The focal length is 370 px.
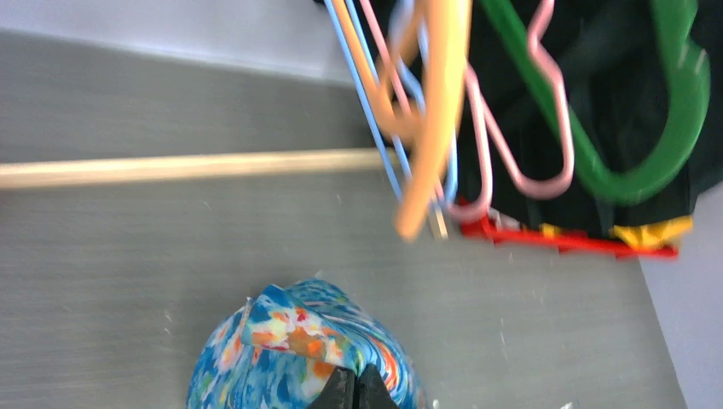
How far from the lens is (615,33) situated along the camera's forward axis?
297mm

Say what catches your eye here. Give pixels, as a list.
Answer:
- fabric (282, 353)
